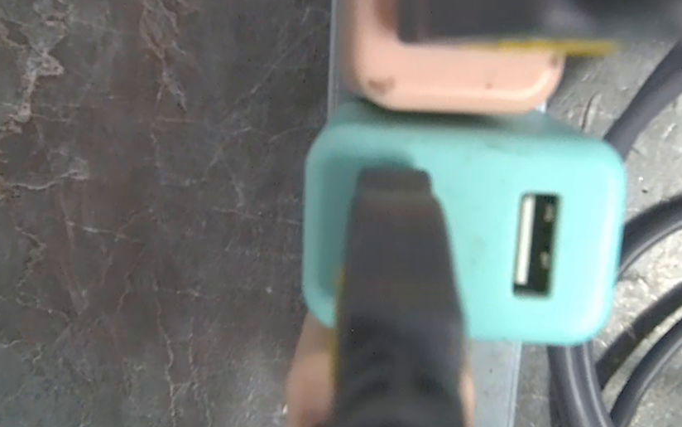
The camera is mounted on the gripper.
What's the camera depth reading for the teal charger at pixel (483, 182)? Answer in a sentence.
The teal charger at pixel (483, 182) lies at roughly 2.6 inches from the camera.

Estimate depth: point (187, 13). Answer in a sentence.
The estimated depth of point (187, 13) from the camera is 5.4 inches.

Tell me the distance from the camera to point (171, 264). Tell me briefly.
The image puts point (171, 264) at a depth of 6.0 inches.

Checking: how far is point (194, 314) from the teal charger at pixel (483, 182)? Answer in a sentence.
The real-world distance between point (194, 314) and the teal charger at pixel (483, 182) is approximately 4.3 inches.

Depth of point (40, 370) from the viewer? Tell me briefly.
The distance between the lens and point (40, 370) is 6.4 inches.

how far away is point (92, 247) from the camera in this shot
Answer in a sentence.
From where the picture was taken, point (92, 247) is about 6.0 inches away.

